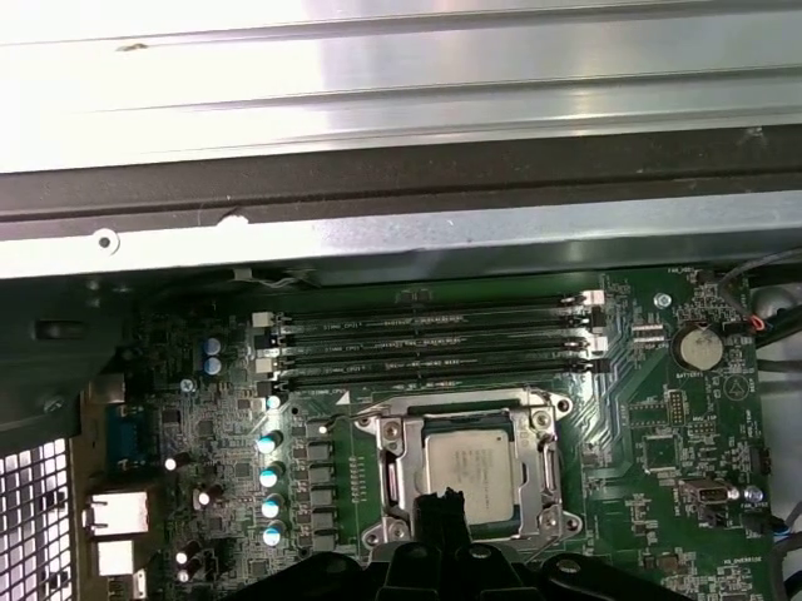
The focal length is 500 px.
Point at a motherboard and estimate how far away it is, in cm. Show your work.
Location: (585, 403)
Endpoints: (157, 433), (761, 433)
Size in the image = 761 - 157 = 604 px
True size ≈ 28.7 cm
Depth = focal length * true size / size in the image = 500 * 28.7 / 604 = 23.8 cm
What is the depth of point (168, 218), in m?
0.087
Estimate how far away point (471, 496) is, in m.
0.224
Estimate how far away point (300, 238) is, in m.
0.088
